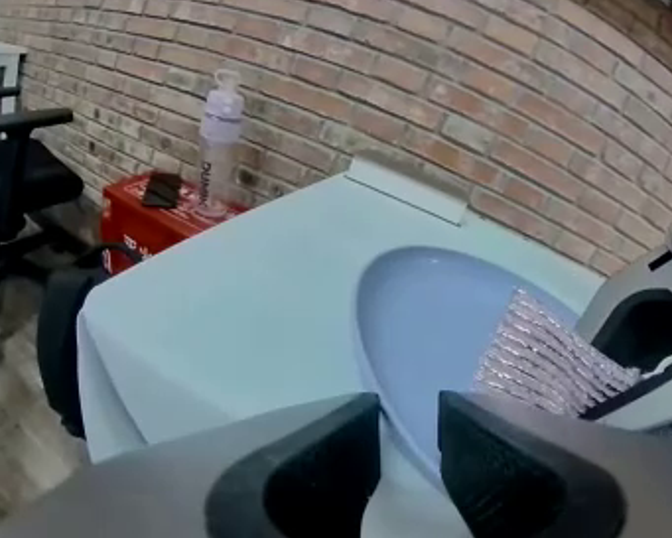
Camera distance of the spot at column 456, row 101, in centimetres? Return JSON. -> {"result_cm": 54.6}
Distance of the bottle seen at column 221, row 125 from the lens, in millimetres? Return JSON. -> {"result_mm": 581}
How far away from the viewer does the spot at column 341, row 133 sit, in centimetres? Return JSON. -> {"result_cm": 65.2}
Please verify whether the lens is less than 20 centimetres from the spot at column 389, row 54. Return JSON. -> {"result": false}
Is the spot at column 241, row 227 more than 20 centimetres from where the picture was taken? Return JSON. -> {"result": true}
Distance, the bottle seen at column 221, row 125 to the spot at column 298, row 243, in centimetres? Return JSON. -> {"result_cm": 45.4}
